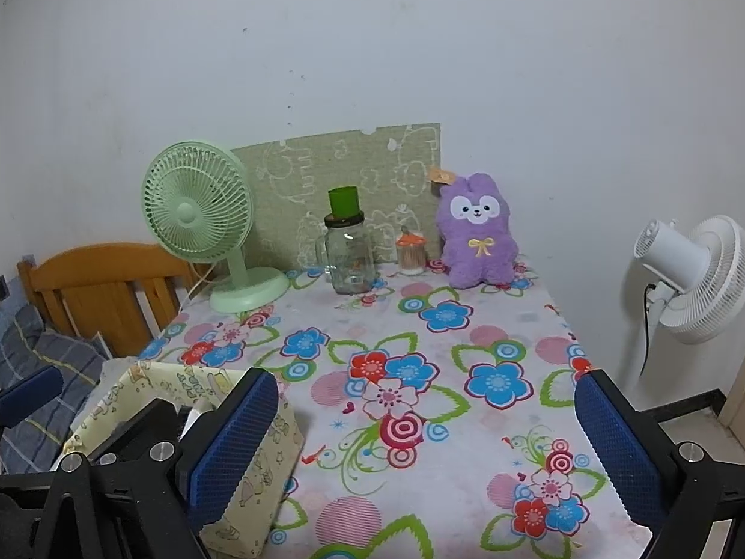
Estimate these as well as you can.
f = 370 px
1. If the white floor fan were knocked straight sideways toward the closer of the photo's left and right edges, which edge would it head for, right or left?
right
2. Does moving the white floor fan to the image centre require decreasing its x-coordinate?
yes
